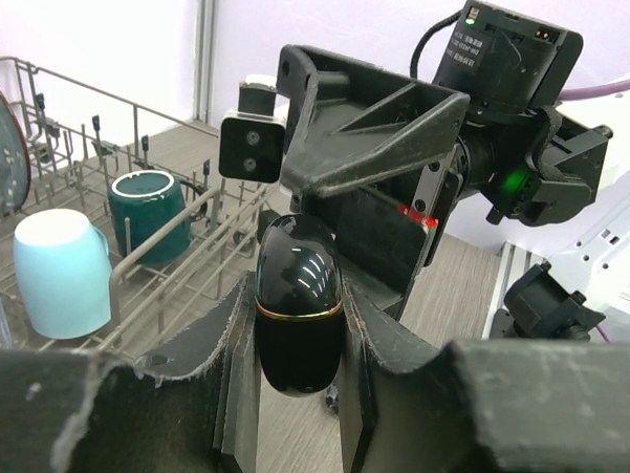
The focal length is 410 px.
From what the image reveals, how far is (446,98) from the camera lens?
156 millimetres

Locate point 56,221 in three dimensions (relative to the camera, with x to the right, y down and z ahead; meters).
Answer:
(-0.229, -0.013, 0.357)

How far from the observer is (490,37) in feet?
0.692

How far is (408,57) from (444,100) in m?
0.618

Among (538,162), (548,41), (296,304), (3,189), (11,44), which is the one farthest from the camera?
(11,44)

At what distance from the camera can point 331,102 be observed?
7.00 inches

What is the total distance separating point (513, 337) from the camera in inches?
20.11

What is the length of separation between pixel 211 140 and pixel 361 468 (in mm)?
845

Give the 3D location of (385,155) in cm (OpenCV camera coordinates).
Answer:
(2.2, -2.6, 13.2)

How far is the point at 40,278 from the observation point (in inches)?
13.54

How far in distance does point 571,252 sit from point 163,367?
0.469 meters

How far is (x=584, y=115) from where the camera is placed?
283mm

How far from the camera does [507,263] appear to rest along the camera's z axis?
0.722 m

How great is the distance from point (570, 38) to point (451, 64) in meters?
0.064

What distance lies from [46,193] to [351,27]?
0.566 metres

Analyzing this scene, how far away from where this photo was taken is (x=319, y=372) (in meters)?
0.113

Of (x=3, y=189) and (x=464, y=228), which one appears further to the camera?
(x=464, y=228)

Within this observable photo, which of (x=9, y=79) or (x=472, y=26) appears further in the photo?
(x=9, y=79)

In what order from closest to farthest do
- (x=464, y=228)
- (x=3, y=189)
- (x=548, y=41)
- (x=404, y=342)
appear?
(x=404, y=342) → (x=548, y=41) → (x=3, y=189) → (x=464, y=228)

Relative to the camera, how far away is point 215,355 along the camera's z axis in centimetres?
7.7

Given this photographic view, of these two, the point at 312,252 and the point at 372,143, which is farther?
the point at 372,143

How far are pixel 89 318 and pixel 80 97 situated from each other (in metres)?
0.482

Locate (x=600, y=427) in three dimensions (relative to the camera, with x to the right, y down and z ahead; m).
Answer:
(0.021, 0.014, 0.031)
